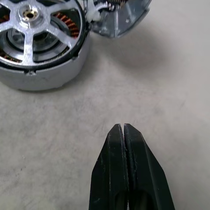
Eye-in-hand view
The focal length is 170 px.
1. Tell me the distance between the grey motor housing at (32,76) and the point at (20,26).
approx. 1.7 inches
2. How far does the point at (21,125) lie from the point of view of this shot?
approx. 5.2 inches
3. Let me know the depth of the point at (20,26).
approx. 5.2 inches
4. depth from camera for the point at (110,158)
approx. 2.8 inches
5. Would you say the grey motor housing at (32,76) or the point at (178,72) is farther from the camera?
the point at (178,72)
6. From where the camera sits, does the point at (140,47) lie nearer than the point at (38,67)? Write 1 for yes and 0 for no.
0
7. Distance of the point at (156,189) from the lens?
approx. 2.3 inches
